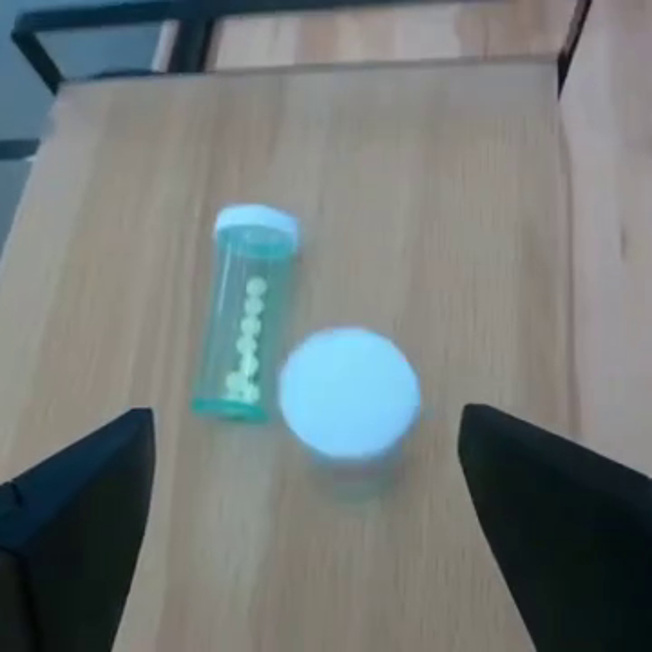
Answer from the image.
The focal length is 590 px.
[request] Lowering the maximum range of a depth filter until one of the white cap at pixel 348,383 or the pale teal-green medicine bottle at pixel 256,229 is dropped, which goes first?
[reply] the pale teal-green medicine bottle
[request] If a point cloud filter discards everything beyond a cutoff distance, which of the white cap at pixel 348,383 or the pale teal-green medicine bottle at pixel 256,229 could survive while the other is cut?
[reply] the white cap
